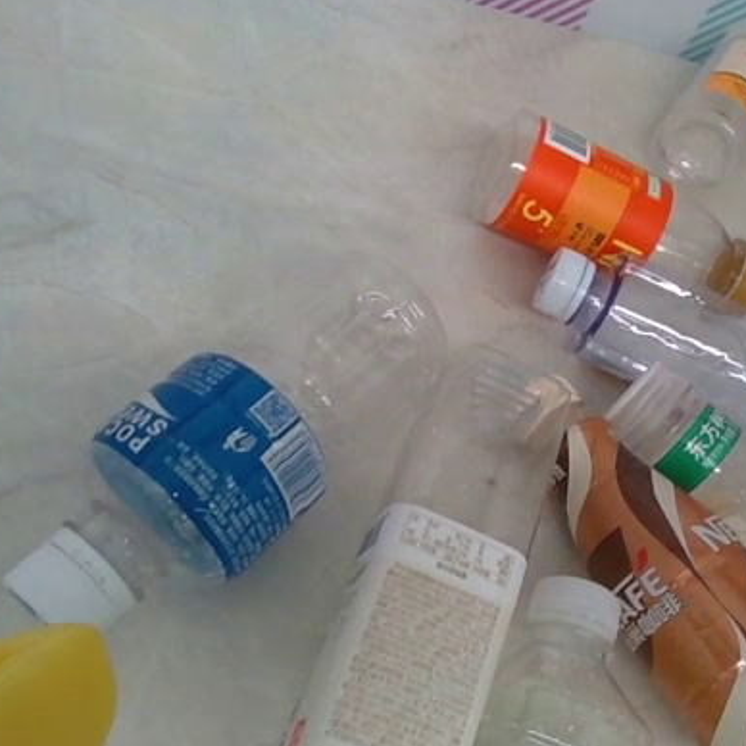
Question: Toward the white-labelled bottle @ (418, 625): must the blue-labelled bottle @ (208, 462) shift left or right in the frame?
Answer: right

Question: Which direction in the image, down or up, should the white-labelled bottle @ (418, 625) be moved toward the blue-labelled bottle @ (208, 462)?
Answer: up

